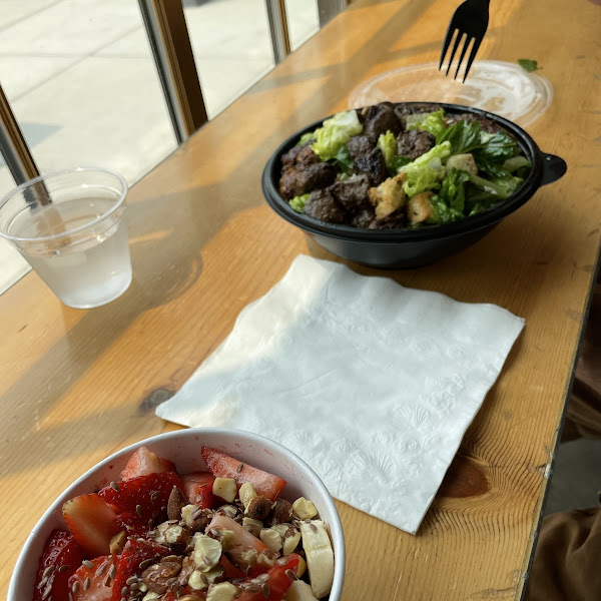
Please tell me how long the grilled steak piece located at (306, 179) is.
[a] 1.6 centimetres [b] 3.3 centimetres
[b]

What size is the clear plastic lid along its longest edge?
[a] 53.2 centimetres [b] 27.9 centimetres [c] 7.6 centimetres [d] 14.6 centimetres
[d]

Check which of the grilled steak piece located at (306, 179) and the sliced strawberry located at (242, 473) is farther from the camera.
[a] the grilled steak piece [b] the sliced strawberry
[a]

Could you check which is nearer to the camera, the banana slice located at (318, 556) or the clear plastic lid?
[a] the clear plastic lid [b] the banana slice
[b]

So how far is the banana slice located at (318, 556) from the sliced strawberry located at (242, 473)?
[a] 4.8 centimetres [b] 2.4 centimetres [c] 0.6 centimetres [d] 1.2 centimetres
[a]

